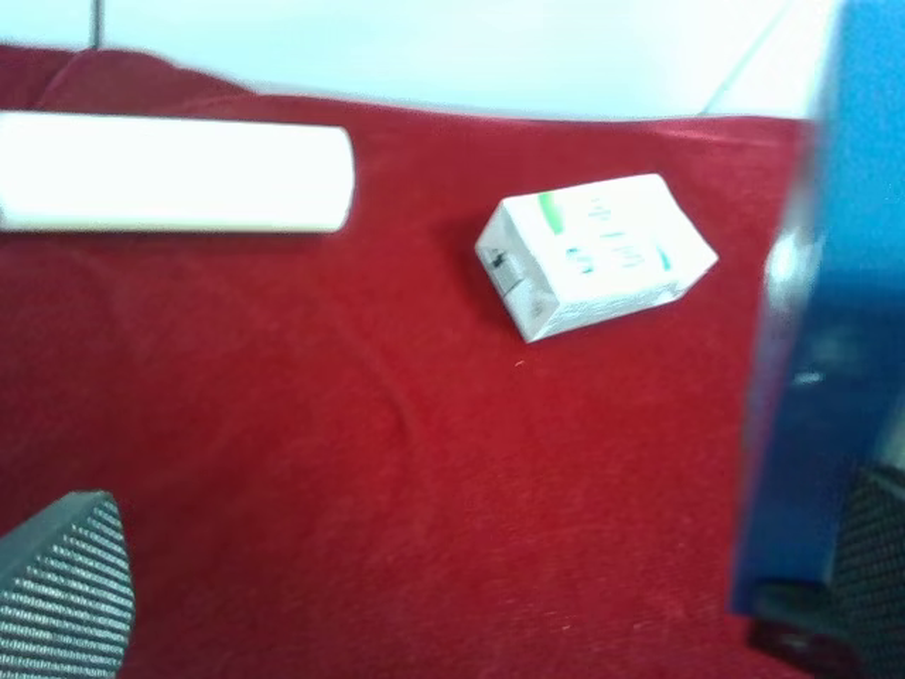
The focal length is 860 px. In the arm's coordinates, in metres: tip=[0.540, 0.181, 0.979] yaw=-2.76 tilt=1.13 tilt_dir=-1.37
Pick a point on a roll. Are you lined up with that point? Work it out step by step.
Roll: pixel (168, 173)
Going straight down, the gripper lands: below the image
Error right in the image ~ -0.071 m
Error up in the image ~ 0.244 m
Image right, in the arm's axes = (cos(yaw), sin(yaw)) = (cos(-2.76), sin(-2.76)) = (-0.928, -0.372)
Image up, in the arm's axes = (-sin(yaw), cos(yaw)) = (0.372, -0.928)
Move = error right * image right + error up * image up = -0.071 * (-0.928, -0.372) + 0.244 * (0.372, -0.928) = (0.157, -0.200) m
New position = tip + move = (0.540, 0.181) + (0.157, -0.200) = (0.697, -0.019) m
Distance to move = sqrt(0.157**2 + (-0.200)**2) = 0.254 m
Lined up (within 0.02 m)? 0.254 >= 0.02, so no
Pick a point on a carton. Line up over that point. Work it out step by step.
Carton: pixel (594, 255)
Going straight down, the gripper lands: below the image
Error right in the image ~ 0.134 m
Error up in the image ~ 0.256 m
Image right, in the arm's axes = (cos(yaw), sin(yaw)) = (cos(-2.76), sin(-2.76)) = (-0.928, -0.372)
Image up, in the arm's axes = (-sin(yaw), cos(yaw)) = (0.372, -0.928)
Move = error right * image right + error up * image up = 0.134 * (-0.928, -0.372) + 0.256 * (0.372, -0.928) = (-0.029, -0.287) m
New position = tip + move = (0.540, 0.181) + (-0.029, -0.287) = (0.511, -0.106) m
Distance to move = sqrt((-0.029)**2 + (-0.287)**2) = 0.288 m
Lined up before the move (within 0.02 m)? 0.288 >= 0.02, so no
